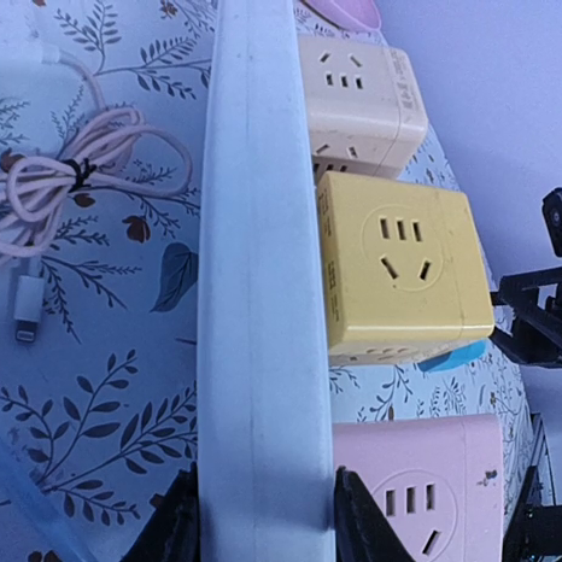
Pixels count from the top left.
Q1. Which image half, right or left, should the arm drop a lid in so it shares a side with the socket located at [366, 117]?
A1. right

Q2. Would a person facing the camera see the socket to the left of the long white strip?
A2. yes

Q3. Of the long white strip and the socket, is the long white strip the one that isn't nearer the camera?
A3. no

